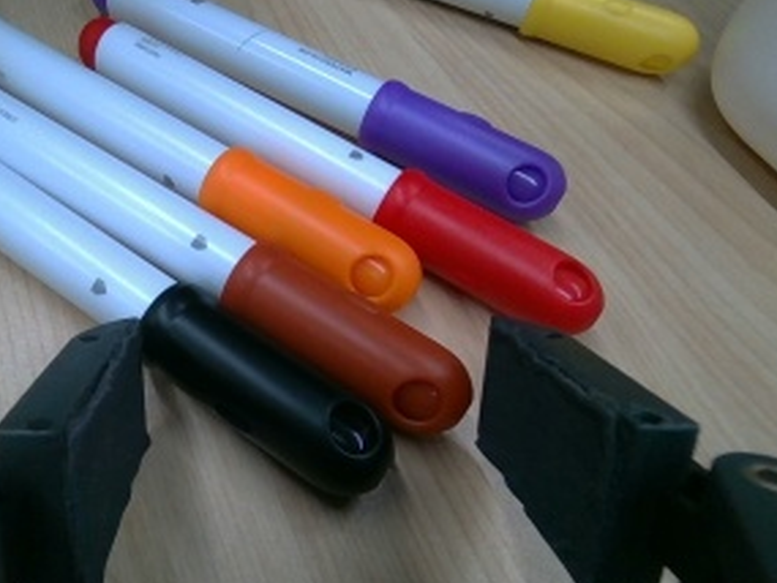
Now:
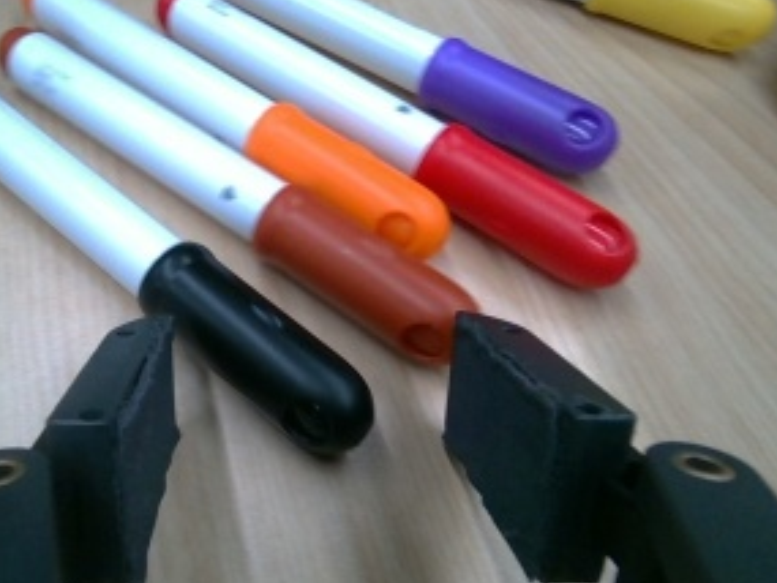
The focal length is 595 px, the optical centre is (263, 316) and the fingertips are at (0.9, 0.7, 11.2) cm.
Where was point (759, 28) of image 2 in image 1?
[684, 53]
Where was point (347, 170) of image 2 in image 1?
[312, 221]
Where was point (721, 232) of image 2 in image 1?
[671, 262]
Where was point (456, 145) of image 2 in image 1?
[415, 194]
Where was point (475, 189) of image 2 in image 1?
[438, 240]
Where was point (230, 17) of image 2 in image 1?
[163, 58]
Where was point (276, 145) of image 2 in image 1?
[234, 194]
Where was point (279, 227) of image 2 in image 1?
[250, 292]
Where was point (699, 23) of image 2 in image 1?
[629, 48]
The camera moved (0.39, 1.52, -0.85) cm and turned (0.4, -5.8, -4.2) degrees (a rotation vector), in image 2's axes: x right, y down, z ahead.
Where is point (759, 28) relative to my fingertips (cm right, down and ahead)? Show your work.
In image 1: (684, 53)
Lens distortion: small
With the camera's turn undone = (684, 53) rotated by (-0.4, 5.8, 4.2) degrees = (800, 72)
Shift in y = 72 - 28 = 44 px
Pixels from centre = 72 - 316 = -244 px
Depth = (focal length × move down - pixels from centre × move ahead) / shift = (595 × 1.52 - (-244) × (-0.85)) / 44 = (904.4 - 207.4) / 44 = 697 / 44 = 15.8 cm
Right of the camera = (x - centre x) × depth / focal length = (759 - 263) × 15.8 / 595 = 13.2 cm
Down from the camera = (y - centre y) × depth / focal length = (28 - 316) × 15.8 / 595 = -7.6 cm
From the fingertips = (right, down, depth) - fingertips = (13.2, -7.6, 15.8) - (0.9, 0.7, 11.2) = (12.3, -8.3, 4.6) cm
Between the fingers? no
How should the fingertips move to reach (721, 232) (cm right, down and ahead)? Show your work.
In image 1: (671, 262)
Lens distortion: small
With the camera's turn undone = (671, 262) rotated by (-0.4, 5.8, 4.2) degrees = (769, 297)
Shift in y = 297 - 232 = 65 px
Pixels from centre = 297 - 316 = -19 px
Depth = (focal length × move down - pixels from centre × move ahead) / shift = (595 × 1.52 - (-19) × (-0.85)) / 65 = (904.4 - 16.15) / 65 = 888.25 / 65 = 13.7 cm
Right of the camera ≈ 10.7 cm
Down from the camera ≈ -1.9 cm
From the fingertips = (right, down, depth) - fingertips = (10.7, -1.9, 13.7) - (0.9, 0.7, 11.2) = (9.8, -2.6, 2.5) cm
Between the fingers? no
